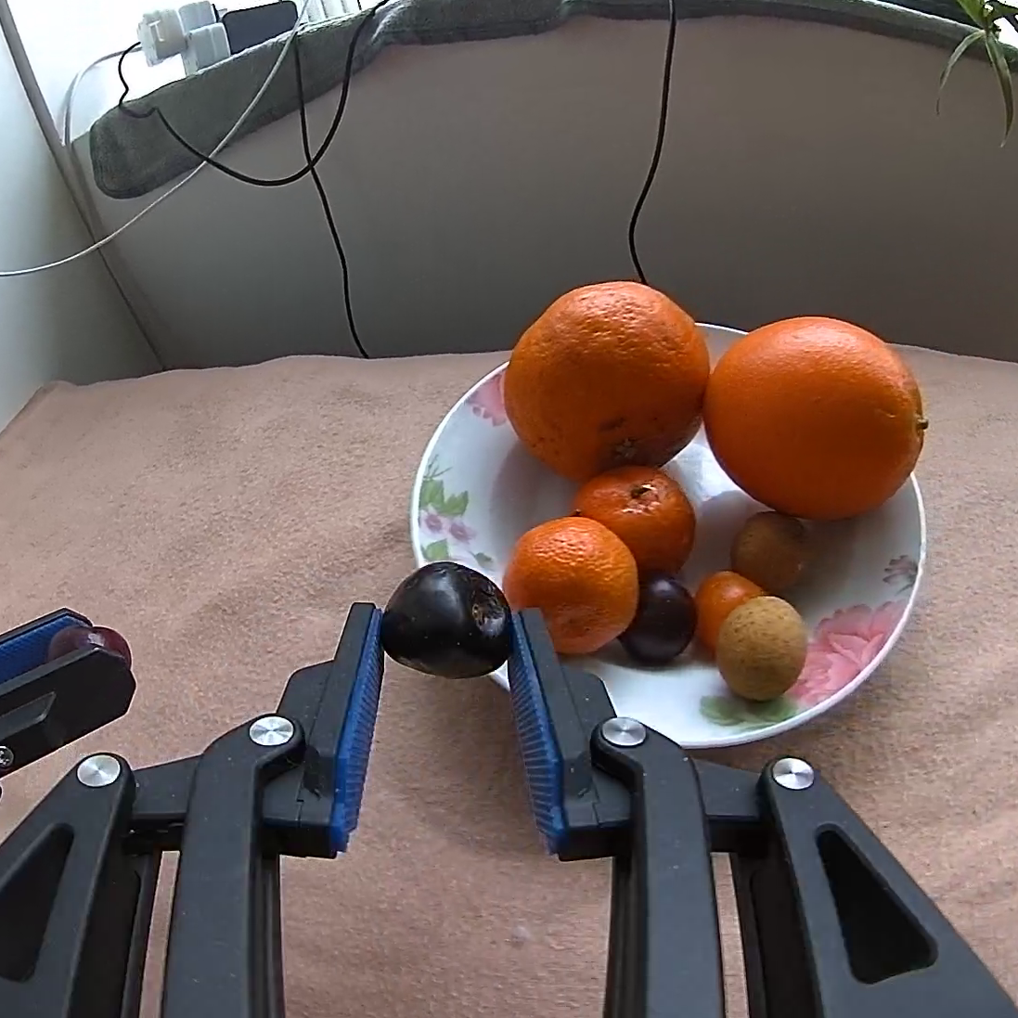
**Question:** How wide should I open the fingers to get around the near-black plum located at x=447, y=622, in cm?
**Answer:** 2.6 centimeters

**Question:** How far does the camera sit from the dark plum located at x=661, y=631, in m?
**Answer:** 0.150 meters

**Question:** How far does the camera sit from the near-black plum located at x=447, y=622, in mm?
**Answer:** 109 millimeters

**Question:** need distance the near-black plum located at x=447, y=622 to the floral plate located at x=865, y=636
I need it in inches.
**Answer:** 4.7 inches

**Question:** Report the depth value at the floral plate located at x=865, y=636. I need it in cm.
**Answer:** 12.3 centimeters

